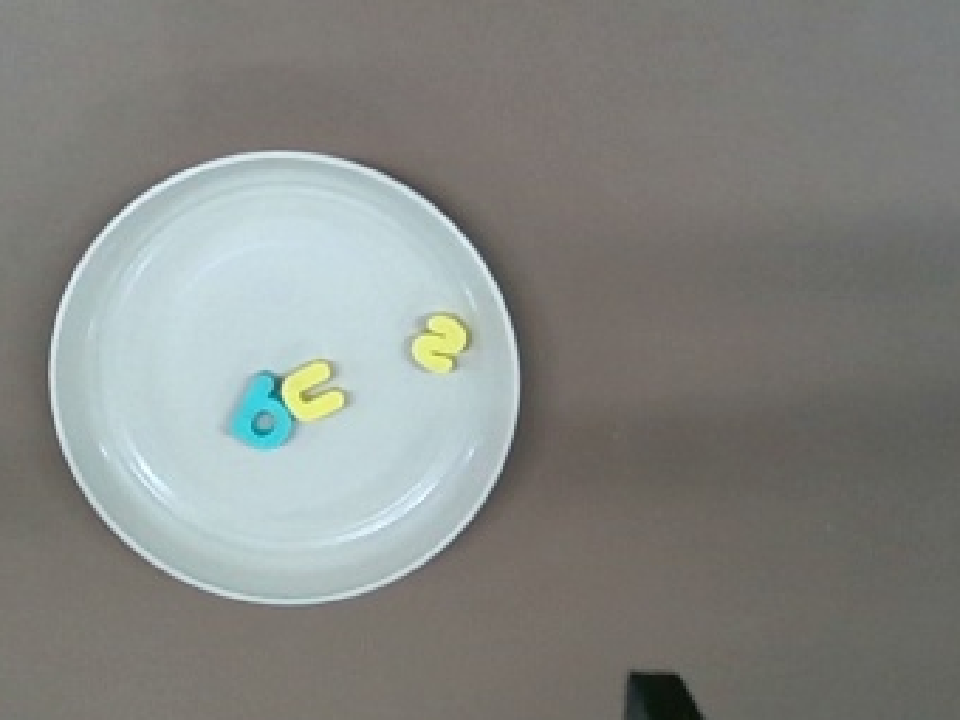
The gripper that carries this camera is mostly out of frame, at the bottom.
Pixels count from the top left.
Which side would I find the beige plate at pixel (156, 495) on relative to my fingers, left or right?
left

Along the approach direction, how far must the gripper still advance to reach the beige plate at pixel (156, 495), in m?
0.320

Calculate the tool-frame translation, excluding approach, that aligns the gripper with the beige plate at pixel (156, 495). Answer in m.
left: 0.089 and down: 0.066

